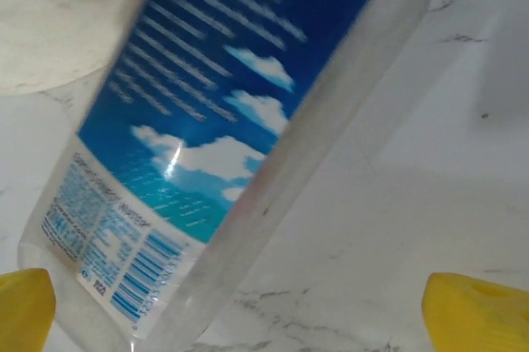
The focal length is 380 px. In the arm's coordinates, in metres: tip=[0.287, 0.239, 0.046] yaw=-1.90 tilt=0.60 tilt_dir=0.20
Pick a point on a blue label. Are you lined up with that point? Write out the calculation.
Blue label: at (219, 116)
Going straight down, the gripper lands at: (271, 264)
Gap right in the image ≈ 0.005 m (measured in the arm's xy plane; from this camera angle, the point appears left of the landing spot)
Gap up in the image ≈ 0.041 m
Image right, in the arm's axes = (cos(yaw), sin(yaw)) = (cos(-1.90), sin(-1.90)) = (-0.323, -0.946)
Image up, in the arm's axes = (-sin(yaw), cos(yaw)) = (0.946, -0.323)
Move = gap right * image right + gap up * image up = 0.005 * (-0.323, -0.946) + 0.041 * (0.946, -0.323) = (0.037, -0.018) m
New position = tip + move = (0.287, 0.239) + (0.037, -0.018) = (0.324, 0.221) m
Length of the move = sqrt(0.037^2 + (-0.018)^2) = 0.041 m
Lined up (within 0.02 m)? 0.041 >= 0.02, so no
